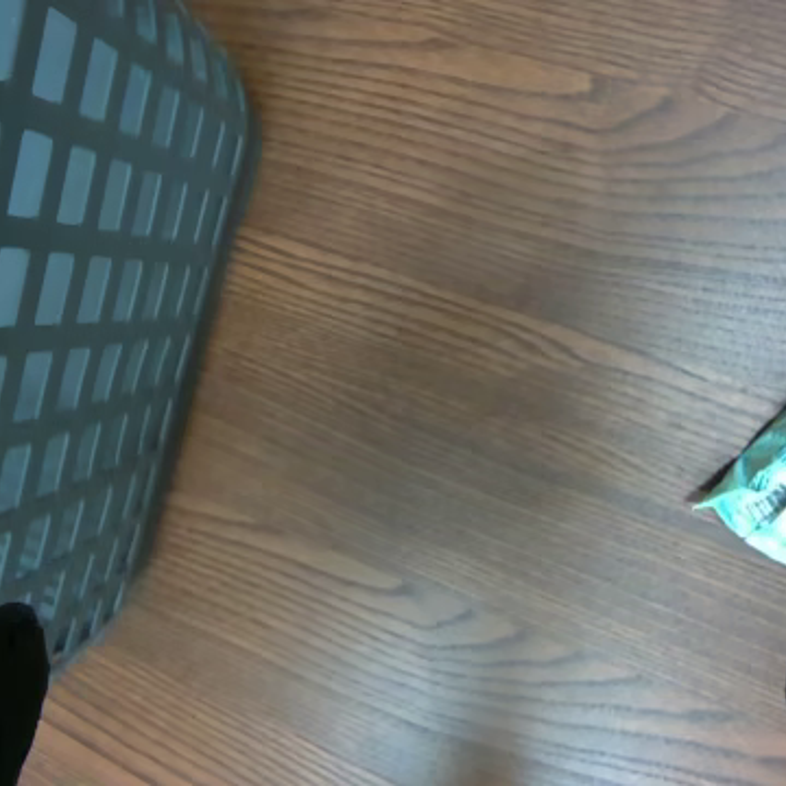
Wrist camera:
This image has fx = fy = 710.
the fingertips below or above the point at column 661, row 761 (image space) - above
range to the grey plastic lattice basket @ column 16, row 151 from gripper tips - 190 mm
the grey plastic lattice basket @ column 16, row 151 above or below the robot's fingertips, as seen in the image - above
